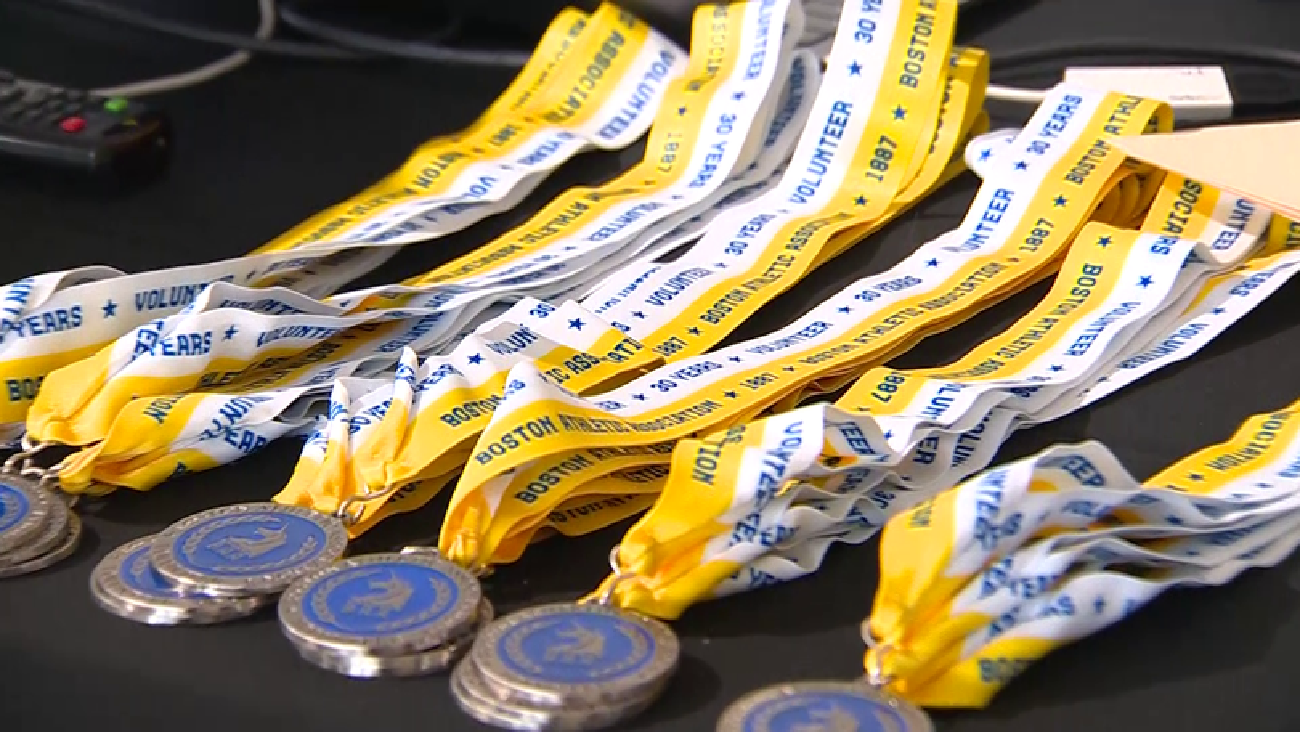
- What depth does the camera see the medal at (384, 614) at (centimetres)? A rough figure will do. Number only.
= 74
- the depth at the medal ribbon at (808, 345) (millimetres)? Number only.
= 928
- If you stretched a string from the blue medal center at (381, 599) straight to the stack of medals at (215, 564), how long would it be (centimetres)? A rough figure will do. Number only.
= 6
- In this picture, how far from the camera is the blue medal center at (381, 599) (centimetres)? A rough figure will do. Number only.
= 75
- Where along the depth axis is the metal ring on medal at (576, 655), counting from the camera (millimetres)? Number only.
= 725
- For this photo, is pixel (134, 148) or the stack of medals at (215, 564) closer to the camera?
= stack of medals at (215, 564)
